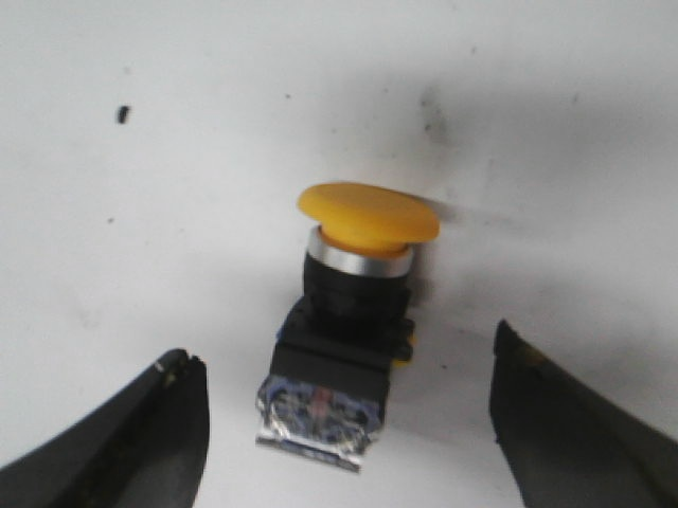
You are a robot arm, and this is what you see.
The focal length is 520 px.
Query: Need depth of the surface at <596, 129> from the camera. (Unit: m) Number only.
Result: 0.144
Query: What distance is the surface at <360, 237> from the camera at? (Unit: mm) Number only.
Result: 130
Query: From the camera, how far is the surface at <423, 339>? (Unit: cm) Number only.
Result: 16.5
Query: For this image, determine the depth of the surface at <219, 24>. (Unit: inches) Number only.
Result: 6.0
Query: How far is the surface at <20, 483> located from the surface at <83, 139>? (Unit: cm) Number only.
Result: 12.6
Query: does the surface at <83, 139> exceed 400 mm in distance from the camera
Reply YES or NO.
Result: NO
